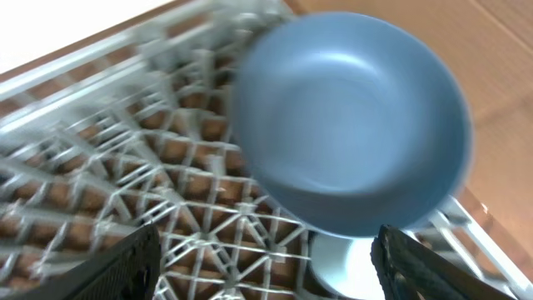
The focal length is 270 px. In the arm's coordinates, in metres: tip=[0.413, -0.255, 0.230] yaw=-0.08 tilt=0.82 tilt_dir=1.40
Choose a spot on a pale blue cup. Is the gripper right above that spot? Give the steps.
Pale blue cup: pixel (350, 267)
Where the gripper would land: (243, 254)
Error right in the image ≈ 0.105 m
Error up in the image ≈ -0.012 m
Image right, in the arm's axes = (cos(yaw), sin(yaw)) = (cos(-0.08), sin(-0.08)) = (0.997, -0.080)
Image up, in the arm's axes = (-sin(yaw), cos(yaw)) = (0.080, 0.997)
Move = error right × image right + error up × image up = 0.105 × (0.997, -0.080) + (-0.012) × (0.080, 0.997) = (0.104, -0.020) m
New position = tip + move = (0.413, -0.255) + (0.104, -0.020) = (0.517, -0.275) m
Length of the move = √(0.104² + (-0.020)²) = 0.106 m
Lined up (within 0.02 m)? 0.106 ≥ 0.02, so no
